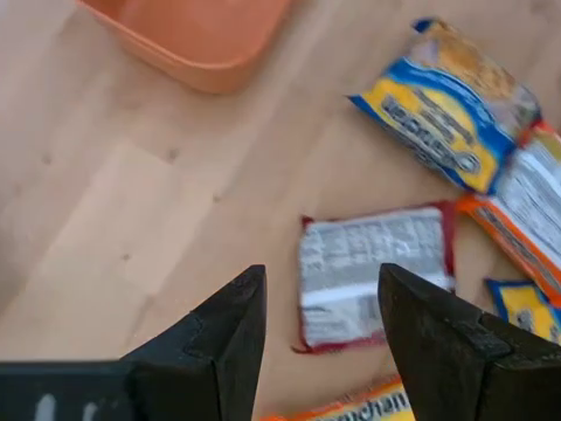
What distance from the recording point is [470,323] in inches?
2.61

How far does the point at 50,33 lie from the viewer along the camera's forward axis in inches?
12.51

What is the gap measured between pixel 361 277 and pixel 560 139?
21.5cm

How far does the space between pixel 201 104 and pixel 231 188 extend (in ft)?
0.250

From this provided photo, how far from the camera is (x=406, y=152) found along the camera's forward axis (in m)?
0.332

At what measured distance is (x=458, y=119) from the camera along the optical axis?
0.304m

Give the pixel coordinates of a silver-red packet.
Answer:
(374, 271)

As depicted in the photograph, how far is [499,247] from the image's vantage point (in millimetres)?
329

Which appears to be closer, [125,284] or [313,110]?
[125,284]

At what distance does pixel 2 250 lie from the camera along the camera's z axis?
0.297 m

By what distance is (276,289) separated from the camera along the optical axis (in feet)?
1.019

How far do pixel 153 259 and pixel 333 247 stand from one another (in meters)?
0.144

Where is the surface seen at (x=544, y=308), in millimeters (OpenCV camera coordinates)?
(216, 80, 301)

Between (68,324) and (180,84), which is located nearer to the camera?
(68,324)

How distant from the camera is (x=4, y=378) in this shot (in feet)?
0.114

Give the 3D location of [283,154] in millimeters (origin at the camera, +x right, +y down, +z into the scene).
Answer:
(3, -47, 323)

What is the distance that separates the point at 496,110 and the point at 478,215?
0.088 meters

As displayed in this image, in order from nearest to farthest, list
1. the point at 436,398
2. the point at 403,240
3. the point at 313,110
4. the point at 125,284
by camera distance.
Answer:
the point at 436,398, the point at 403,240, the point at 125,284, the point at 313,110
